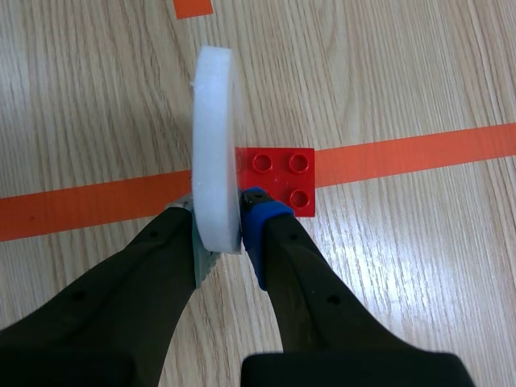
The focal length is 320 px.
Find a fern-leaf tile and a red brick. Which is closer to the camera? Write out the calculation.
Fern-leaf tile: at (215, 145), depth: about 8.6 cm
Red brick: at (283, 179), depth: about 16.4 cm
Comparison: 8.6 < 16.4
Closer to the camera: fern-leaf tile
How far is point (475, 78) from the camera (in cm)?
19.5
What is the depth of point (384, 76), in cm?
18.5
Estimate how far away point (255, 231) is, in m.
0.106
